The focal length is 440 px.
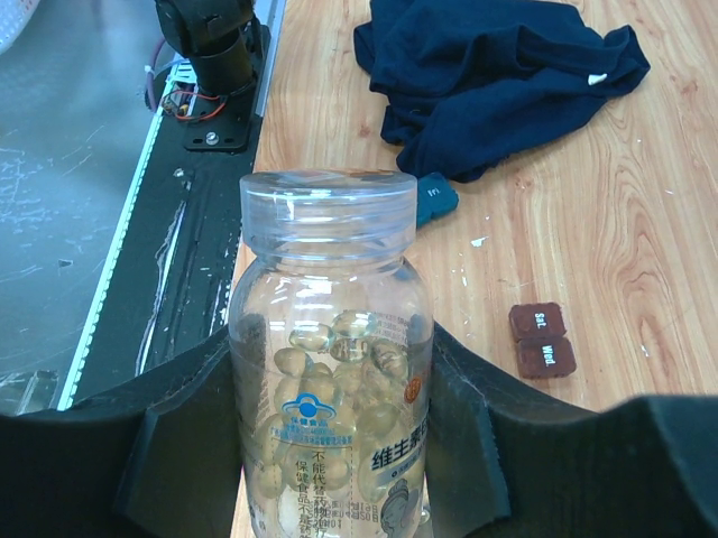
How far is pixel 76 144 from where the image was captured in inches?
19.18

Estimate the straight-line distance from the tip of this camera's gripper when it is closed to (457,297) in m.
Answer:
0.25

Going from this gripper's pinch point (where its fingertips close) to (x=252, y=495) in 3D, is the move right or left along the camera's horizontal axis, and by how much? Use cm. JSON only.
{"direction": "left", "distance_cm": 1.9}

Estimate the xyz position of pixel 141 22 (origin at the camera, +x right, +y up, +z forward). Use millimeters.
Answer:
(-286, 326, 577)

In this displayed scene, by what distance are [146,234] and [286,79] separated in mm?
244

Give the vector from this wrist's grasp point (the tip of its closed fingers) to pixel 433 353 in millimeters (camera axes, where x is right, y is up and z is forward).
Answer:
(26, -2, -42)

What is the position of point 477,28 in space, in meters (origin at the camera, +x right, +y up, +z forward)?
(0.118, 0.231, 0.420)

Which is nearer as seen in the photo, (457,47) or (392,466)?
(392,466)

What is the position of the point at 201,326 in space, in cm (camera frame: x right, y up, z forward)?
(-13.7, -5.4, 38.6)

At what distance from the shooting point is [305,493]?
0.09 metres

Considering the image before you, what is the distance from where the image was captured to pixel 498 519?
0.07m

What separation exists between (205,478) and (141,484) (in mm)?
30

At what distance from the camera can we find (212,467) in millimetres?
96

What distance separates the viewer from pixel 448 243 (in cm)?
40.4

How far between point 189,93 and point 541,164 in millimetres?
404

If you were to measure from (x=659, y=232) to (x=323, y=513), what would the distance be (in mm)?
420

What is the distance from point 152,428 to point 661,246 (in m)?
0.45

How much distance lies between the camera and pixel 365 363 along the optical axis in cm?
8.8

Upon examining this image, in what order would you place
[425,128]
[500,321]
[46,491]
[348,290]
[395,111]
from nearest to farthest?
1. [46,491]
2. [348,290]
3. [500,321]
4. [425,128]
5. [395,111]

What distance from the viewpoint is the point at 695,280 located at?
0.37m

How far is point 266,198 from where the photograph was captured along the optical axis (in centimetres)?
8.3

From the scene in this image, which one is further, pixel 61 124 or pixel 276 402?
pixel 61 124

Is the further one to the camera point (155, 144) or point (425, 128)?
point (155, 144)

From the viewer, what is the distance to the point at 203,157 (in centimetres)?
46.7

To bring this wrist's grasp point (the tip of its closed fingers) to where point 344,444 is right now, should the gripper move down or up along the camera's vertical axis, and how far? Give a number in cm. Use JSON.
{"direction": "down", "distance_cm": 1.8}

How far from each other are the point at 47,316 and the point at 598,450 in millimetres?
470

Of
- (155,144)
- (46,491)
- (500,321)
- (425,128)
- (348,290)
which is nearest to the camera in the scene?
(46,491)
